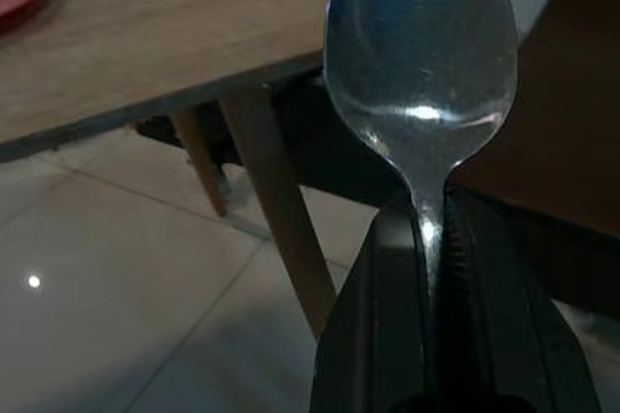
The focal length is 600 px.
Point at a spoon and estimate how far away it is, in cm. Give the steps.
Location: (420, 43)
Endpoints: (329, 94), (514, 94)
Span in pixels = 514 − 329 = 185 px
Physical span ≈ 3.8 cm
Depth = focal length × physical span / span in pixels = 600 × 3.8 / 185 = 12.3 cm
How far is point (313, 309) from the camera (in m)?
0.71
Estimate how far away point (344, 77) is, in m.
0.12
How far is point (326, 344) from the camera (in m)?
0.07
